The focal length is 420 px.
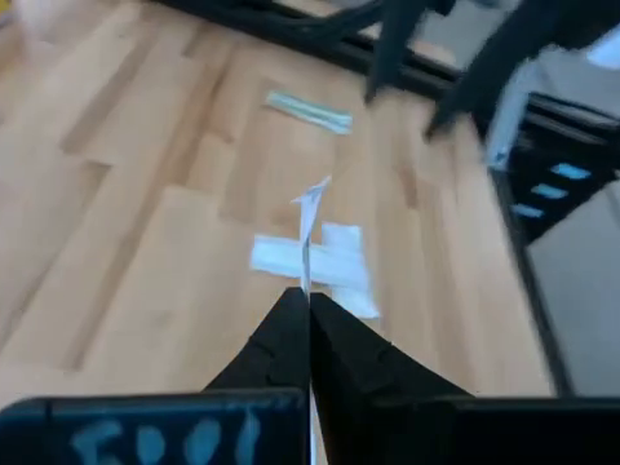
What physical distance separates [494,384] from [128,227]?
280mm

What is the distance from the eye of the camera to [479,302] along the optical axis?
35.3cm

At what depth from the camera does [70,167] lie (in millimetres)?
294

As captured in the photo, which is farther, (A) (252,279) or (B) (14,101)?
(B) (14,101)

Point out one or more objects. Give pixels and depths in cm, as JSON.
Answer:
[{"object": "narrow strip", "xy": [309, 110], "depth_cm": 44.5}]

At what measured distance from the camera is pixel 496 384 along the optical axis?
30.7cm

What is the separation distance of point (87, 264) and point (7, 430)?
0.25 meters

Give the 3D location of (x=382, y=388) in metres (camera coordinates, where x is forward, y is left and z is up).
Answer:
(0.062, -0.010, -0.023)

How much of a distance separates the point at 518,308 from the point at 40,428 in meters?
0.39

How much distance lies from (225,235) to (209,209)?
26mm

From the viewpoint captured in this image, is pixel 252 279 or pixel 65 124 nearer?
pixel 252 279

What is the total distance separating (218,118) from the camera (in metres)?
0.39

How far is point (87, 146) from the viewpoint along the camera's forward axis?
1.020 feet

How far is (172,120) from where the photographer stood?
1.192 ft

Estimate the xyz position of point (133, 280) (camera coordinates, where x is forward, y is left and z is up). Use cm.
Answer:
(25.7, 11.3, -3.1)

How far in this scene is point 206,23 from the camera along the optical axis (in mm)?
487

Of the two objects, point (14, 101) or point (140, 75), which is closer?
point (14, 101)

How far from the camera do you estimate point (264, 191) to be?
1.138ft
